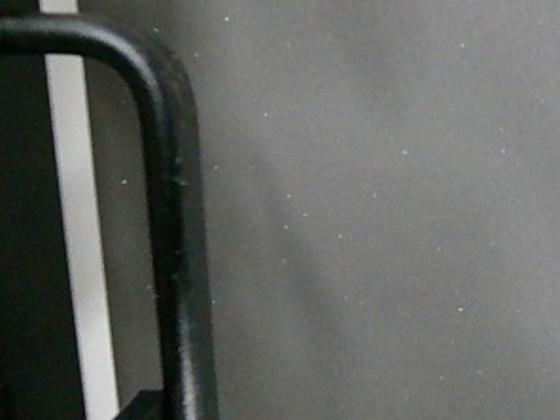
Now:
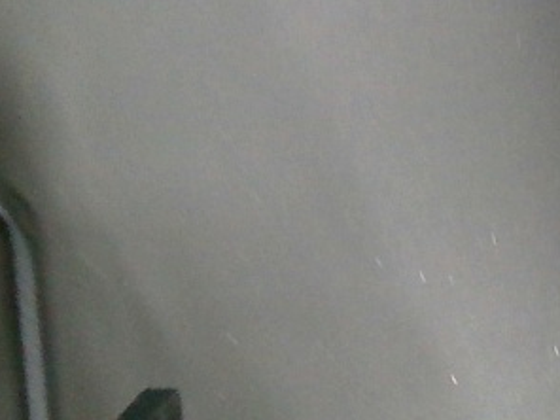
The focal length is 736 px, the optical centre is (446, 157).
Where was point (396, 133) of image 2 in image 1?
out of view
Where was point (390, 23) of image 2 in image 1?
out of view
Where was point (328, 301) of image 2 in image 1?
out of view
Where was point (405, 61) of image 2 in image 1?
out of view
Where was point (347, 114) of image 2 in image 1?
out of view
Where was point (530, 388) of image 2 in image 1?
out of view
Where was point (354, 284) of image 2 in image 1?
out of view
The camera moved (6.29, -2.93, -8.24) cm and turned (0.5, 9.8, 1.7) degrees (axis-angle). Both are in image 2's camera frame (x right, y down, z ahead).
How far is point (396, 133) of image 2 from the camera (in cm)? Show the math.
Same point in image 1: out of view, so can't triangulate
Estimated depth ~ 36.8 cm
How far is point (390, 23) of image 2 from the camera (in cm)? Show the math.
Same point in image 1: out of view, so can't triangulate
Estimated depth ~ 35.8 cm
